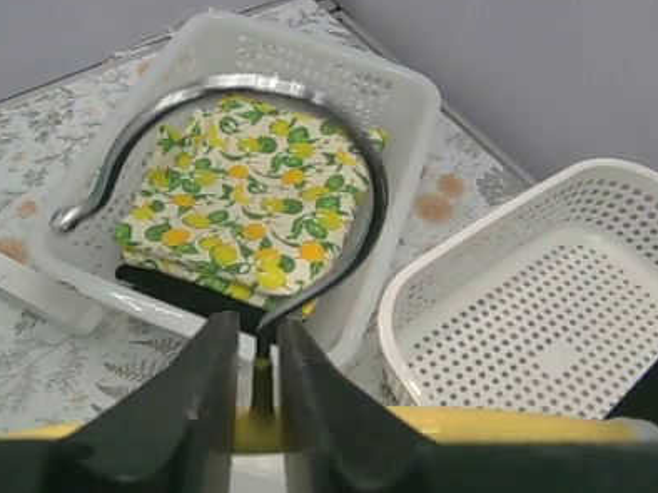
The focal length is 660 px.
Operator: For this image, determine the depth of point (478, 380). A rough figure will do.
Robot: approximately 23 inches
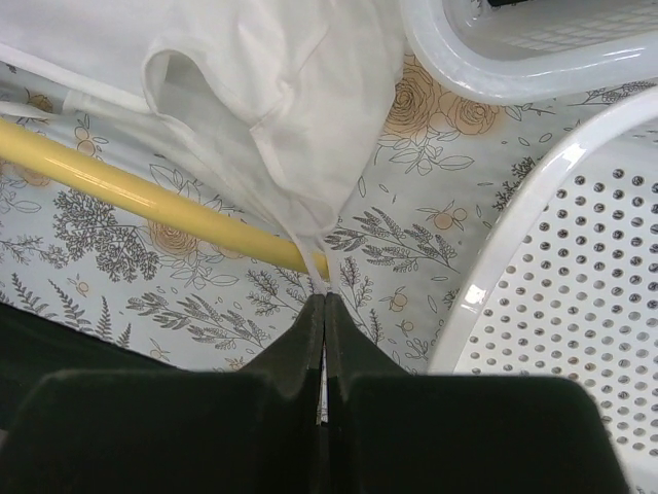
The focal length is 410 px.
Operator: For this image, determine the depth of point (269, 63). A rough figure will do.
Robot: approximately 8 inches
